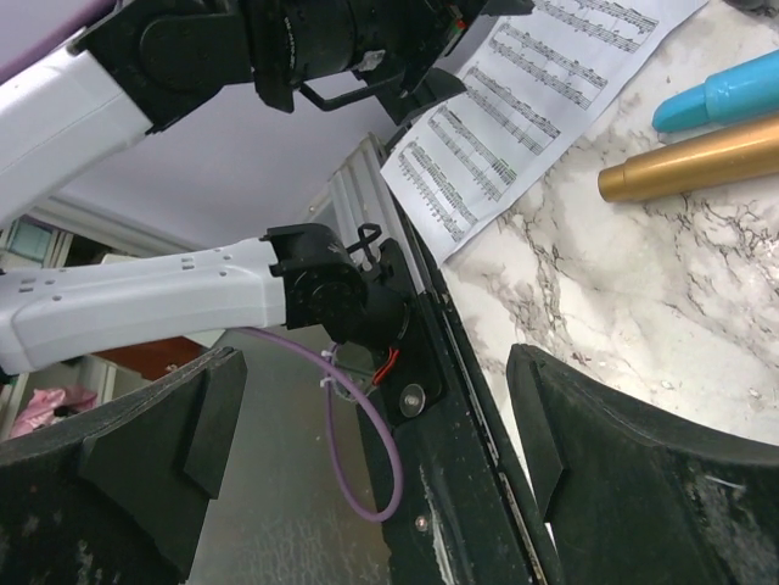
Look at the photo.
How far off is the page from whoever took this picture? 44.2 cm
Before grasping the page, should you move the gripper right? Answer yes or no. yes
